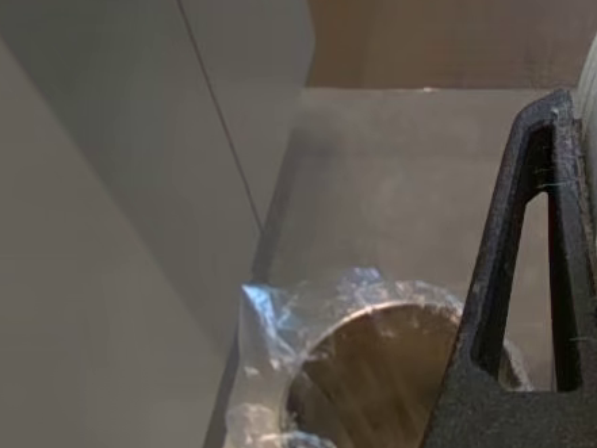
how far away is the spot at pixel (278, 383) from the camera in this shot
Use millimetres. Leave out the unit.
745

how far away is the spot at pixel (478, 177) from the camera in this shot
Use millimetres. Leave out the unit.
1220

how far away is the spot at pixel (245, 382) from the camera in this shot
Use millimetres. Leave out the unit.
748

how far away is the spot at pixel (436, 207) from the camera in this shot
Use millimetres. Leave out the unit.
1206

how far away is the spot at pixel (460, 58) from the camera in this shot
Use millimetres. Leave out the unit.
1384

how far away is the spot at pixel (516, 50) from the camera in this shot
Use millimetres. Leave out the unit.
1373

